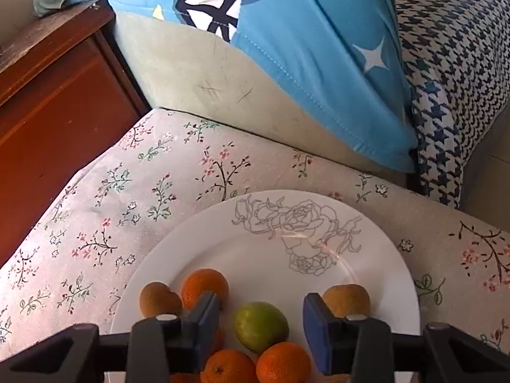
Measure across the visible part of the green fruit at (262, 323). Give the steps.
Actual span: about 2.9 cm
Edges: (237, 337), (282, 313)
Span in pixels = sqrt((282 - 237)^2 + (337 - 313)^2) = 51 px
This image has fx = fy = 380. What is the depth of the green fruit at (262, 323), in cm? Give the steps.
Depth = focal length * actual span / span in pixels = 380 * 2.9 / 51 = 21.6 cm
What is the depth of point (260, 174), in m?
0.307
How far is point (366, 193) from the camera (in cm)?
25.9
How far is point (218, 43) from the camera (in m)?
0.277
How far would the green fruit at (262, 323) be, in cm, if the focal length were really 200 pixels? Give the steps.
Depth = focal length * actual span / span in pixels = 200 * 2.9 / 51 = 11.4 cm
